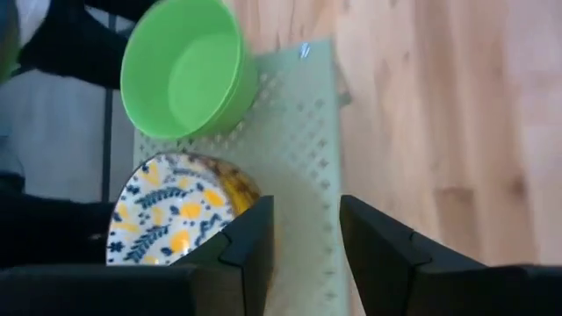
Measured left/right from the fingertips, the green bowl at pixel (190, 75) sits 10 centimetres left.
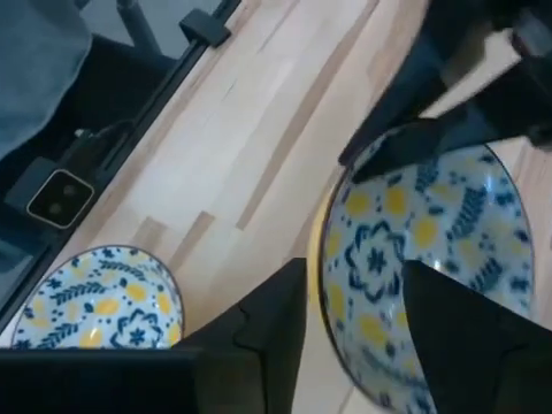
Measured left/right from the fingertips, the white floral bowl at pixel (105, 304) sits 18 centimetres left.
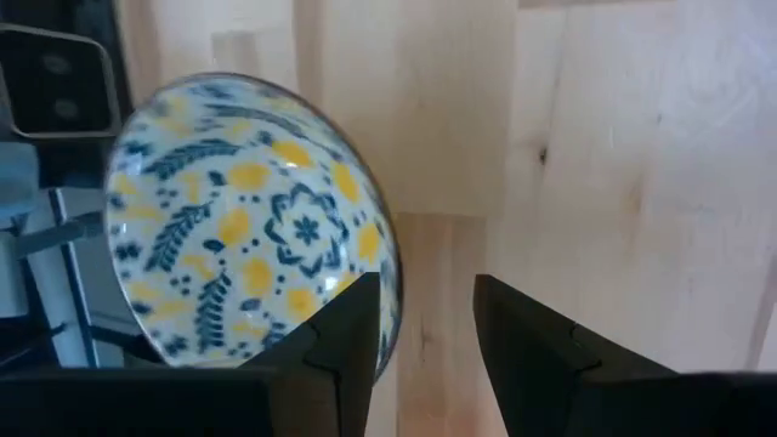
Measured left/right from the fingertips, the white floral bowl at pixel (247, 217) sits 7 centimetres left.
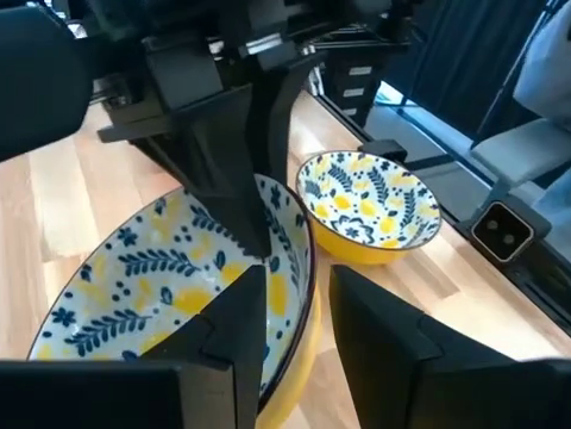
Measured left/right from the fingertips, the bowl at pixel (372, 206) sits 9 centimetres right.
